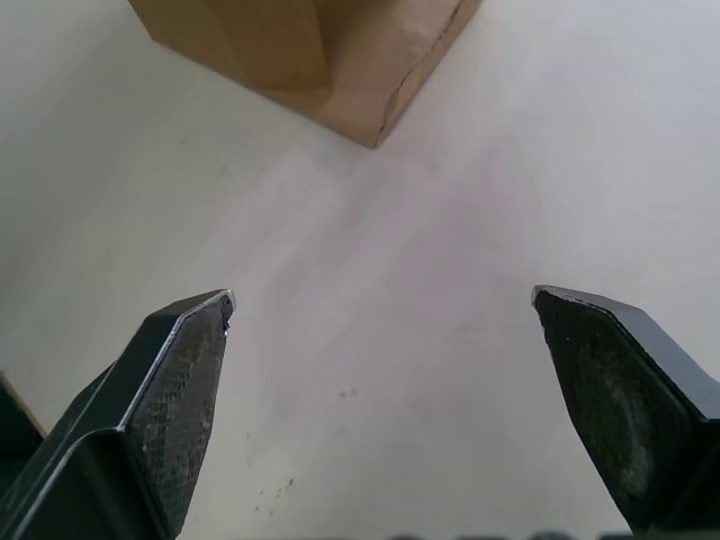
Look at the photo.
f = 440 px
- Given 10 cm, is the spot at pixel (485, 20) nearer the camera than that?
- no
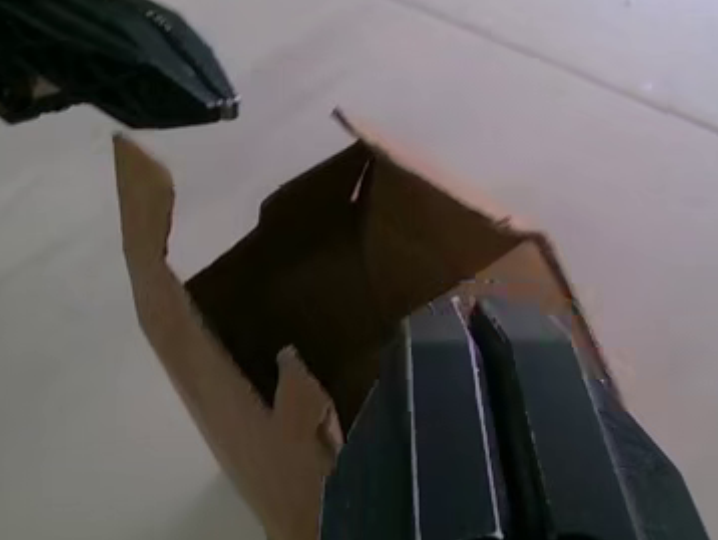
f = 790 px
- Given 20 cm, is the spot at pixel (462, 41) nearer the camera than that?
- no
